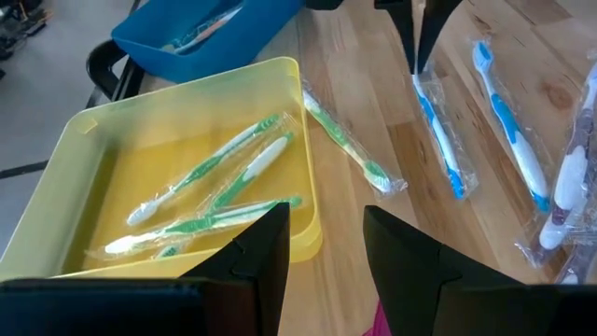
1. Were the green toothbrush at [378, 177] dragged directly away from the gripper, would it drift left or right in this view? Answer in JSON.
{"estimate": "right"}
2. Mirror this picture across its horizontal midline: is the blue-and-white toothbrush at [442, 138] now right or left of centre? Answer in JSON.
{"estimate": "right"}
